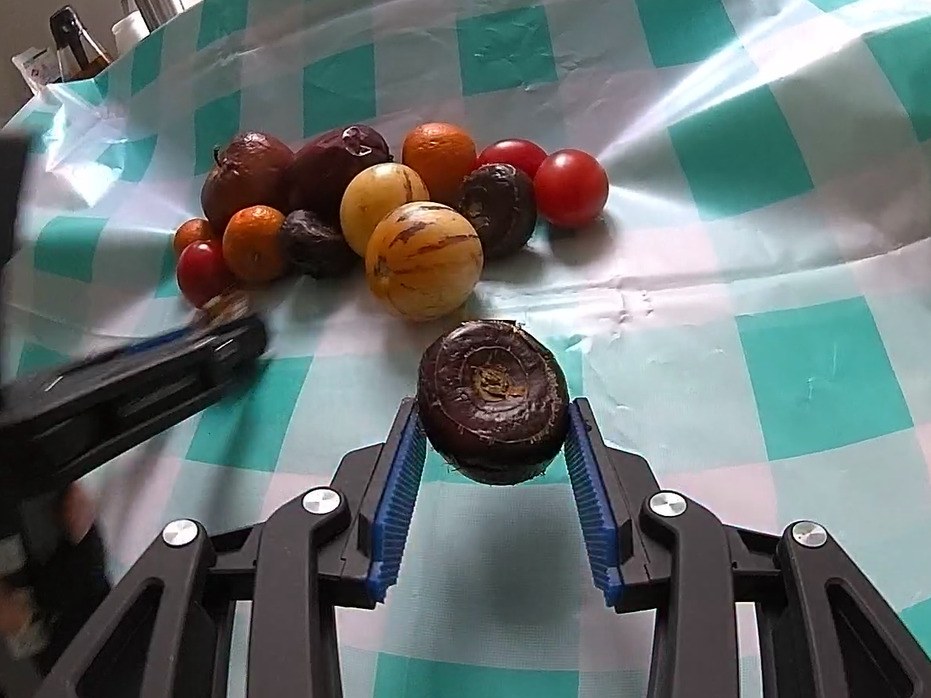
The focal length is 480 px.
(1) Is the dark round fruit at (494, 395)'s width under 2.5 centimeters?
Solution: No
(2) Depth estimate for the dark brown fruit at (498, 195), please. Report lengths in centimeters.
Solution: Roughly 20.1 centimeters.
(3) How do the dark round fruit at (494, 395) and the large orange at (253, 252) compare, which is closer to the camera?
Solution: The dark round fruit, it seems.
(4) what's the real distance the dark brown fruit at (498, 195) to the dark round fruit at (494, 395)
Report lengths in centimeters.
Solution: Close to 11.1 centimeters.
